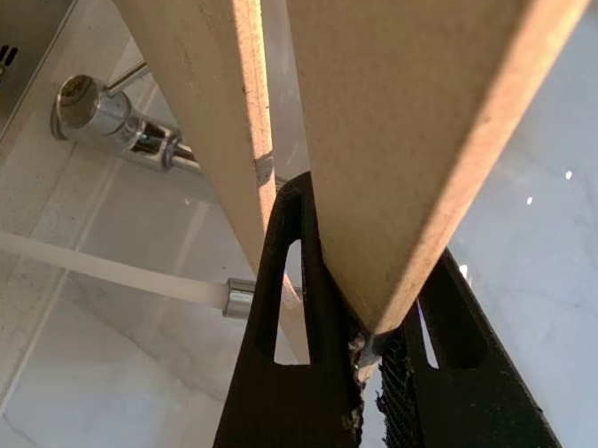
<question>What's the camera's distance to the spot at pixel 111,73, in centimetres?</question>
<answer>54.9 centimetres</answer>
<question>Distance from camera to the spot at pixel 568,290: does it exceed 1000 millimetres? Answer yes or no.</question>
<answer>no</answer>
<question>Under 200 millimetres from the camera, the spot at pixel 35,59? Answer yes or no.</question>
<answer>no</answer>
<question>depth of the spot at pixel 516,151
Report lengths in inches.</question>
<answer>22.8 inches</answer>
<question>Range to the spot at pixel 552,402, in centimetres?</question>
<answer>52.5 centimetres</answer>
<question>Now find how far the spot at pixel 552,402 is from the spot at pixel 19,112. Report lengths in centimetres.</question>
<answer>53.7 centimetres</answer>
